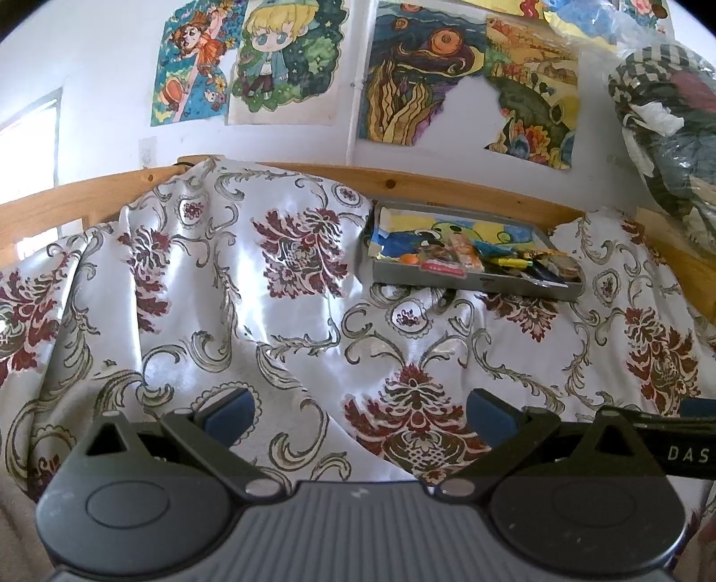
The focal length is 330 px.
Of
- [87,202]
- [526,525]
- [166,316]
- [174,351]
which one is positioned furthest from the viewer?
[87,202]

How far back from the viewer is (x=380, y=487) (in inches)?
2.37

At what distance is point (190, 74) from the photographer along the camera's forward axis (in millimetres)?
590

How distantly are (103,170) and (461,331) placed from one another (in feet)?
3.376

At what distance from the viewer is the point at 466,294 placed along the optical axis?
46.1 centimetres

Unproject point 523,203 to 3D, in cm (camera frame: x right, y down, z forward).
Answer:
(35.3, -23.2, 63.3)

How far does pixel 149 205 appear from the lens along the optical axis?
0.375m

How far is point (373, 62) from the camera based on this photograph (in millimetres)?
581

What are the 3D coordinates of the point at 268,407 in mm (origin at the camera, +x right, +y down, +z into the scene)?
(-80, 84, 271)

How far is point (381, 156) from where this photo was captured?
676 millimetres

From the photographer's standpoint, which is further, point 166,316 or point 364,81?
point 364,81

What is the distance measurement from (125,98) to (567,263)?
1.126 meters

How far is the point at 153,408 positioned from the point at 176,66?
84.3cm

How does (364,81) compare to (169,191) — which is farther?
(364,81)

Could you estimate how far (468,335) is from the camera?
1.351 ft

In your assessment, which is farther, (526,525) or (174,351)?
(174,351)

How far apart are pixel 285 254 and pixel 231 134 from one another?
450 mm

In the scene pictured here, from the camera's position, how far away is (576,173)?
0.648 meters

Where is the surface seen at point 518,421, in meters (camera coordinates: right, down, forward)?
(0.051, 0.036, 0.094)

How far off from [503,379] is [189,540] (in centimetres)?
39.6

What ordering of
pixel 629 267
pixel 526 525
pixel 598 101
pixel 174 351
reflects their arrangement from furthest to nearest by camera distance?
pixel 598 101 > pixel 629 267 > pixel 174 351 > pixel 526 525

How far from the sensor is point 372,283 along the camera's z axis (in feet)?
1.605

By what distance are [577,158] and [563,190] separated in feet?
0.327
